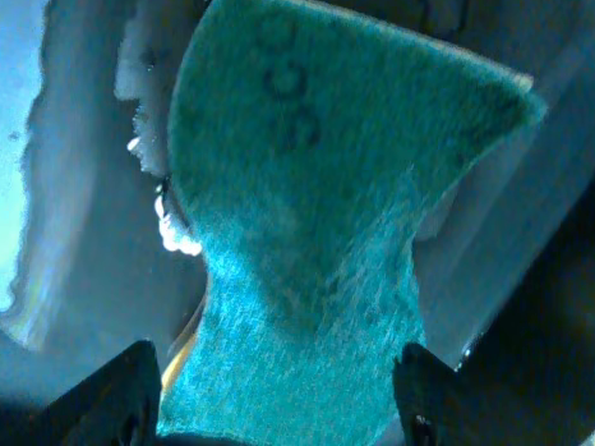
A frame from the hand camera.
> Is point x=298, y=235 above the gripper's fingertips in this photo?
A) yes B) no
A
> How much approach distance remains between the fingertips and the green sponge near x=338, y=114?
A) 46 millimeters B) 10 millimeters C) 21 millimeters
B
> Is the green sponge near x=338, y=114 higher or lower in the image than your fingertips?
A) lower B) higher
B
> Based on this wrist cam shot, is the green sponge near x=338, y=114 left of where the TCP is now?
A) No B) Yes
A
